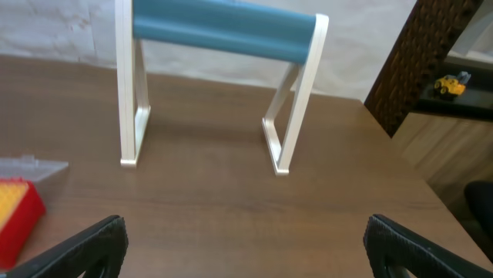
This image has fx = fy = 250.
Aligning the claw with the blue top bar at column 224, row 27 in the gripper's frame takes 36 millimetres left and 46 millimetres up.
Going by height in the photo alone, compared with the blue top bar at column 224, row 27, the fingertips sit lower.
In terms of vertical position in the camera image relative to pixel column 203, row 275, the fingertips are further up.
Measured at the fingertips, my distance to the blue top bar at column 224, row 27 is 329 millimetres.
